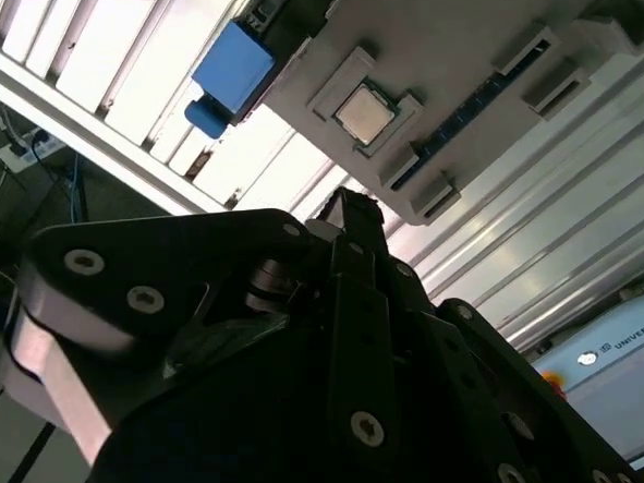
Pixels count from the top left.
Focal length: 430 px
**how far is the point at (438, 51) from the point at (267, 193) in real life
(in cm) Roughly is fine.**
17 cm or so.

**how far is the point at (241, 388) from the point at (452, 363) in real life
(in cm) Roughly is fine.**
4 cm or so.

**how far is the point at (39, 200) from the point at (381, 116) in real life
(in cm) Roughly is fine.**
131 cm or so.

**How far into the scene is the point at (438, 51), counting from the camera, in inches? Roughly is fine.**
I'd say 12 in.

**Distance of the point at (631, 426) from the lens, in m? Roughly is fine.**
About 0.45 m from the camera.

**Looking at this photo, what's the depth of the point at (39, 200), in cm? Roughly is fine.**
127 cm from the camera.

